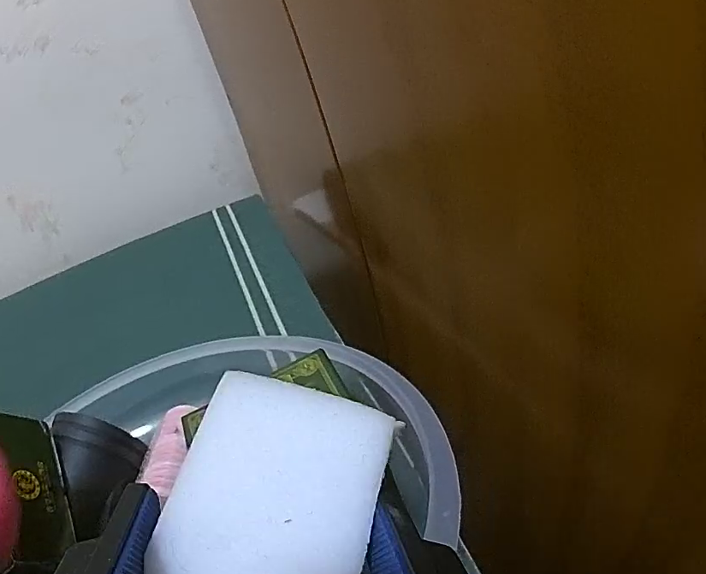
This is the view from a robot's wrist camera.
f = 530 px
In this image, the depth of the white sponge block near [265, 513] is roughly 98 mm.
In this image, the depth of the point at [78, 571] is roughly 73 mm.
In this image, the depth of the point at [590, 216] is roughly 113 mm.
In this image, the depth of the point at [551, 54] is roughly 100 mm.
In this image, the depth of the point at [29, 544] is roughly 134 mm.
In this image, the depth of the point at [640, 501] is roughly 124 mm.
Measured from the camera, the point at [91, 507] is 168 mm away.
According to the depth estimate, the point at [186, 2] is 571 mm from the camera.
